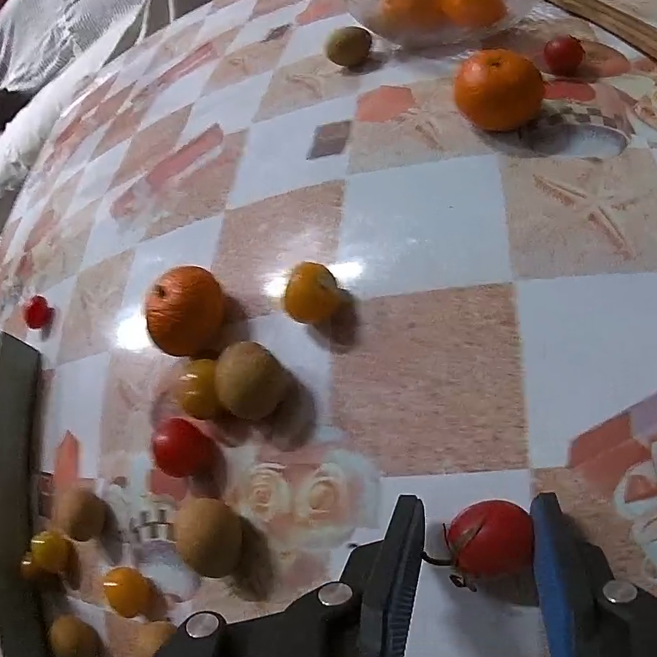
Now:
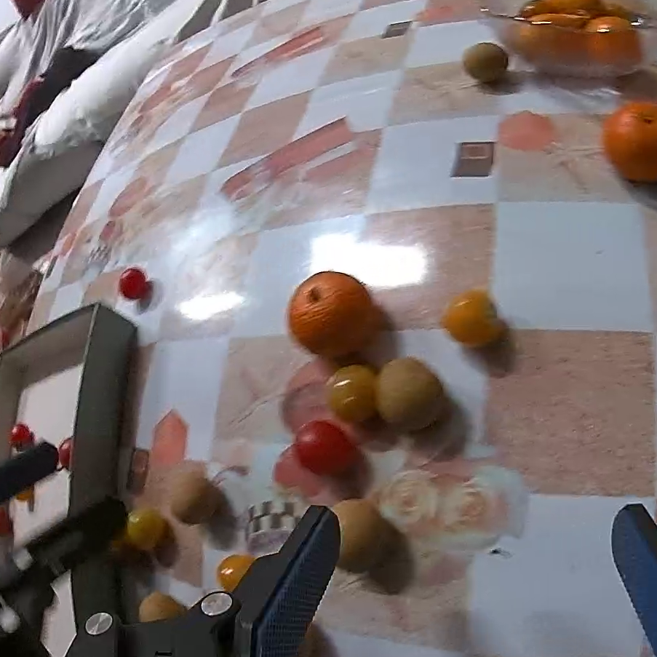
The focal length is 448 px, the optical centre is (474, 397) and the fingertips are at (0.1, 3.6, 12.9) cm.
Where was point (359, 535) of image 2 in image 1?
[202, 538]
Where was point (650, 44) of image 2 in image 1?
out of view
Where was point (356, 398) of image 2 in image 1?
[200, 392]
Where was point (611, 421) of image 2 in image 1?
[469, 386]
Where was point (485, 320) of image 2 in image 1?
[317, 292]
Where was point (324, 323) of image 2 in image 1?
[170, 319]
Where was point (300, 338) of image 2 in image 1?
[154, 338]
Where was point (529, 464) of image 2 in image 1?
[379, 444]
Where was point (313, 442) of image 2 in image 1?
[165, 443]
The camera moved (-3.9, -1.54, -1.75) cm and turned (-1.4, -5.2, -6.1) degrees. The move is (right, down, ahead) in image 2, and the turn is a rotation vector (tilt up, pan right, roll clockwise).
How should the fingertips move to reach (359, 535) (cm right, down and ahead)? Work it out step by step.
Same point in image 1: (202, 538)
Lens distortion: too large to triangulate
Depth ≈ 14.5 cm
Right of the camera ≈ -3.9 cm
Down from the camera ≈ 4.8 cm
Offset = (right, down, depth) − fingertips = (-3.9, 4.8, 14.5) − (0.1, 3.6, 12.9) = (-4.0, 1.2, 1.6) cm
Is that point where the fingertips would close? maybe
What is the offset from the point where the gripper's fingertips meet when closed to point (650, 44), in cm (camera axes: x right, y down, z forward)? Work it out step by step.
Same point in image 1: out of view, so can't triangulate
Depth ≈ 16.4 cm
Right of the camera ≈ 9.1 cm
Down from the camera ≈ -18.2 cm
Offset = (right, down, depth) − fingertips = (9.1, -18.2, 16.4) − (0.1, 3.6, 12.9) = (9.0, -21.8, 3.5) cm
Is that point where the fingertips would close? no
